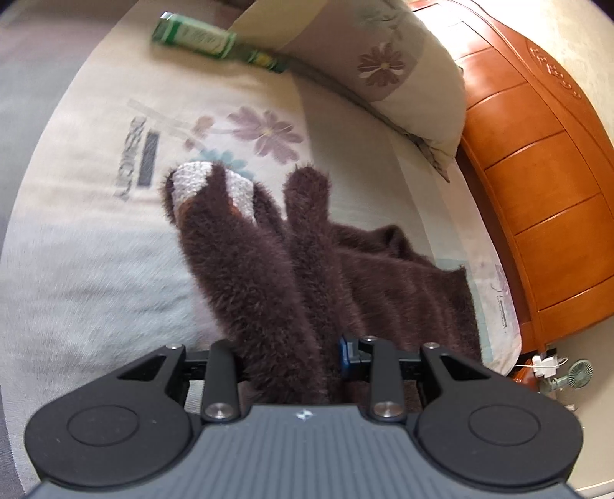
The spot at (81, 257) lies at roughly 16.2 centimetres from the camera.
The direct distance between the spot at (148, 247) and the spot at (224, 76) works out to 28.2 centimetres.
In camera coordinates, the spot at (148, 247) has a depth of 19.8 centimetres.
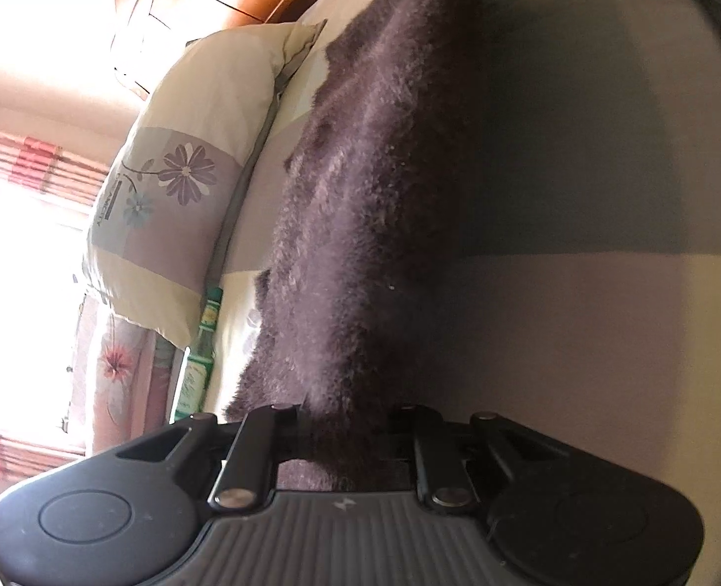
The spot at (111, 163) lies at roughly 186.7 centimetres from the camera.
The direct distance between the spot at (228, 264) and the spot at (443, 68) works out to 51.8 centimetres.
In camera coordinates, the spot at (527, 229) has a depth of 17.3 centimetres.
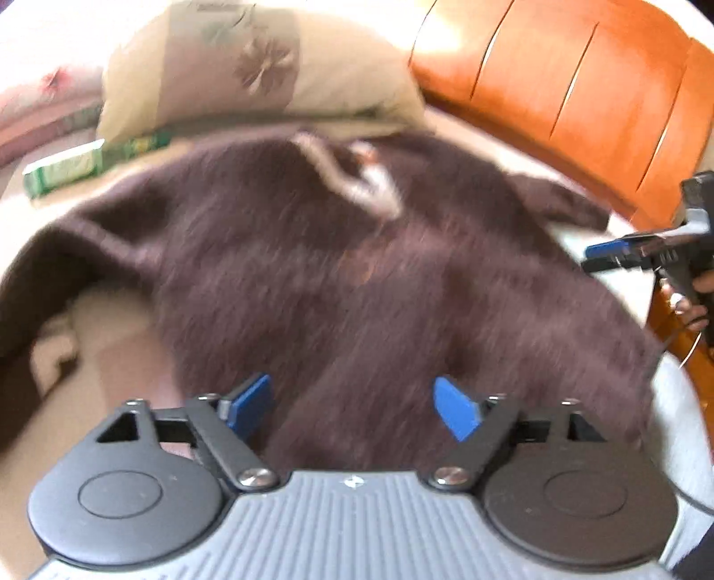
The spot at (183, 74) lies at roughly 36.9 centimetres from the camera.
The direct distance between the spot at (637, 367) and the spot at (477, 306) works out to 21.2 centimetres.
In camera coordinates, the spot at (637, 367) has a depth of 25.7 centimetres.
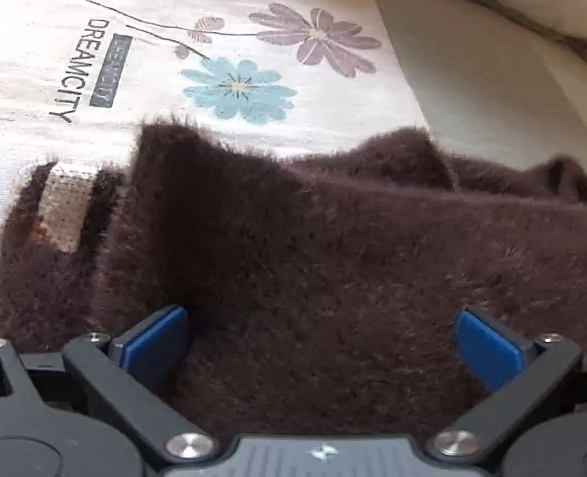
The spot at (439, 209) lies at roughly 19.2 centimetres from the camera.
The direct distance between the spot at (255, 371) and the spot at (105, 64) works out to 20.8 centimetres.
In camera coordinates, the spot at (38, 194) has a depth of 14.9 centimetres.
